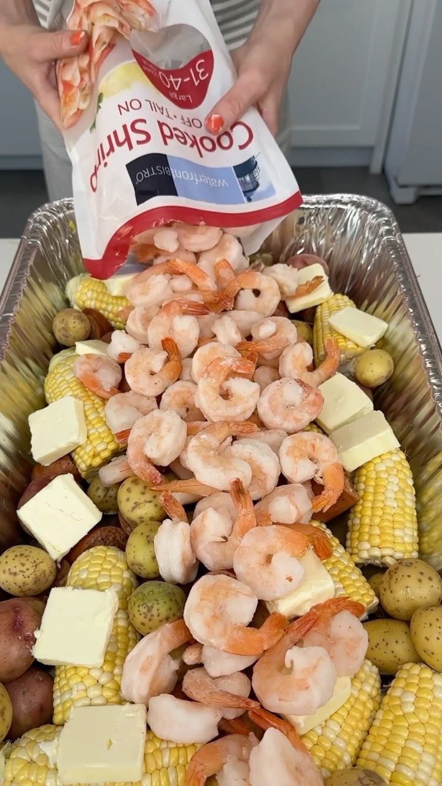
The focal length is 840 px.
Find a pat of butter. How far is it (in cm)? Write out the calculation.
Location: (59, 516)
Edge pixels: (38, 541), (81, 489)
Span in the image = √((81 − 38)² + (541 − 489)²) = 67 px
Actual span ≈ 4.2 cm
Depth = focal length × actual span ÷ span in the image = 840 × 4.2 ÷ 67 = 52.7 cm
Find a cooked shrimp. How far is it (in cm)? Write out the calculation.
Location: (294, 673)
Edge pixels: (285, 715), (314, 607)
Span in the image = √((314 − 285)² + (715 − 607)²) = 112 px
Actual span ≈ 5.4 cm
Depth = focal length × actual span ÷ span in the image = 840 × 5.4 ÷ 112 = 40.5 cm
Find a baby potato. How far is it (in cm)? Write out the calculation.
Location: (389, 645)
Edge pixels: (375, 619), (401, 665)
Span in the image = √((401 − 375)² + (665 − 619)²) = 53 px
Actual span ≈ 3.0 cm
Depth = focal length × actual span ÷ span in the image = 840 × 3.0 ÷ 53 = 47.5 cm
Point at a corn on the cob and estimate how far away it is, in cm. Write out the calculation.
Location: (120, 643)
Edge pixels: (60, 724), (113, 547)
Span in the image = √((113 − 60)² + (724 − 547)²) = 185 px
Actual span ≈ 10.2 cm
Depth = focal length × actual span ÷ span in the image = 840 × 10.2 ÷ 185 = 46.3 cm
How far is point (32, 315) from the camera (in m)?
0.64
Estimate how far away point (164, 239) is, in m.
0.59
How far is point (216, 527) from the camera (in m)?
0.45
